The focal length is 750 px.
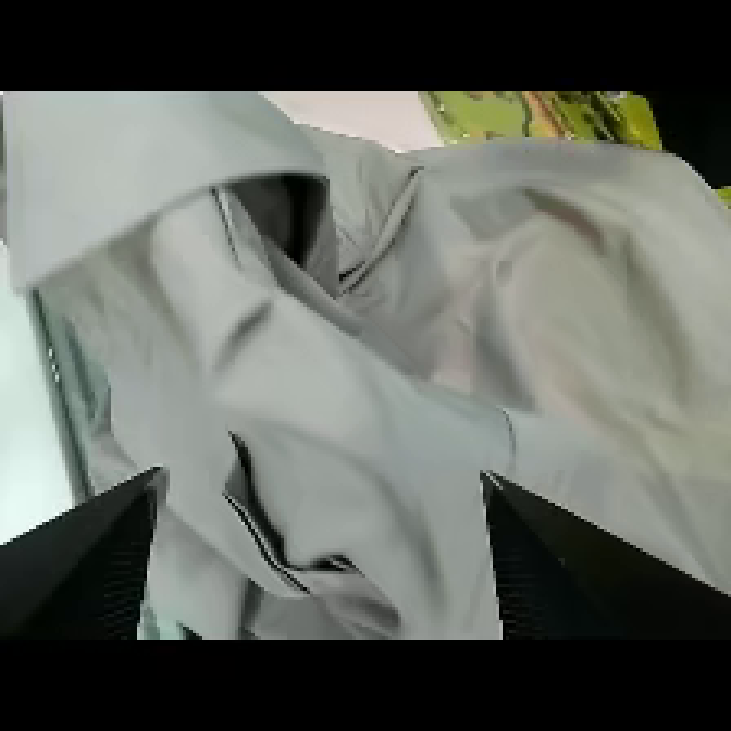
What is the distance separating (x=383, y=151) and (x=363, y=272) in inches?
3.38

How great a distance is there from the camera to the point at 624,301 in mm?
454

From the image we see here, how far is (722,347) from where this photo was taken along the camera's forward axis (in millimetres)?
418

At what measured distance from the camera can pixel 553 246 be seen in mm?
482

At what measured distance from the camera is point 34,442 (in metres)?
0.55

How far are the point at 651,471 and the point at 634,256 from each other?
0.14 meters

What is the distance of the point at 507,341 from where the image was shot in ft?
1.53

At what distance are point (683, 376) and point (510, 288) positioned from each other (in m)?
0.12

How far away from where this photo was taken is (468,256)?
503mm

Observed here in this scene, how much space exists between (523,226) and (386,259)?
96mm

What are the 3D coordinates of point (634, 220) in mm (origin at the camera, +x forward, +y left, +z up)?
(464, -197, 115)

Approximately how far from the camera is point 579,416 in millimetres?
440

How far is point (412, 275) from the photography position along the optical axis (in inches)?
20.44

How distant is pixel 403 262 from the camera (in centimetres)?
52.8

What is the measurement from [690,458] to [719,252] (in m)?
0.13

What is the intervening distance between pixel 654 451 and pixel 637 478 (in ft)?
0.06

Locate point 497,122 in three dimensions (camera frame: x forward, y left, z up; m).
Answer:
(0.531, -0.128, 0.201)

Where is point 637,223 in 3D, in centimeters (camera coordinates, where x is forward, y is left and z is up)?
(46.3, -19.8, 11.2)
